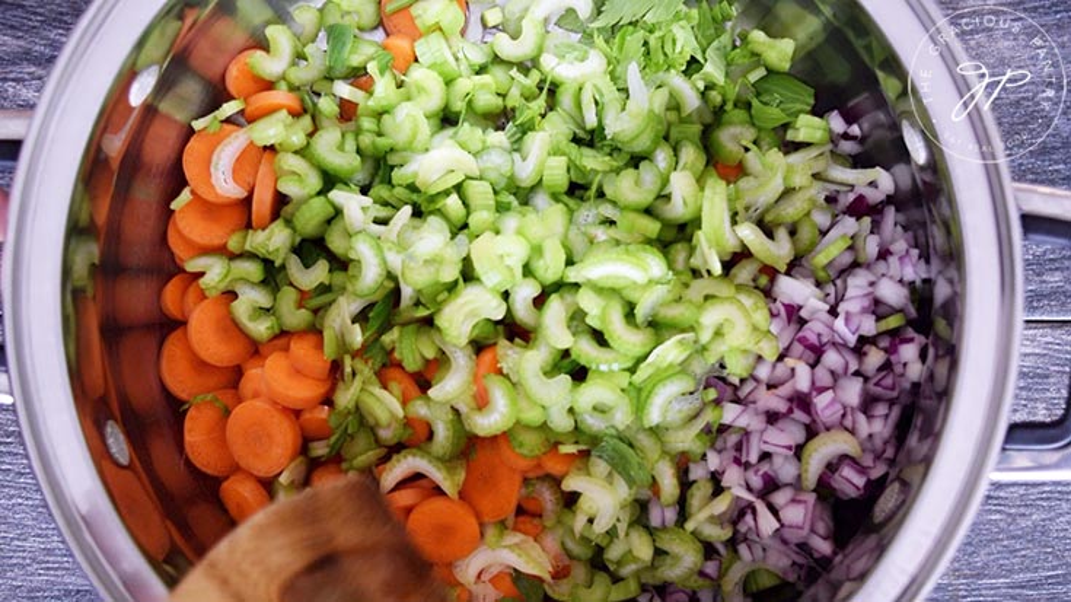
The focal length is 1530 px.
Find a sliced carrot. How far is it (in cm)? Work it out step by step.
Pixel: (210, 433)
Edge pixels: (209, 473), (212, 394)
Span in pixels = sqrt((212 - 209)^2 + (473 - 394)^2) = 79 px
Real span ≈ 2.3 cm
Distance from the camera = focal length * real span / span in pixels = 1530 * 2.3 / 79 = 44.5 cm
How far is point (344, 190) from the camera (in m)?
0.445
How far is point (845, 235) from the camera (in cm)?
44.8
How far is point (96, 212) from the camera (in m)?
0.424
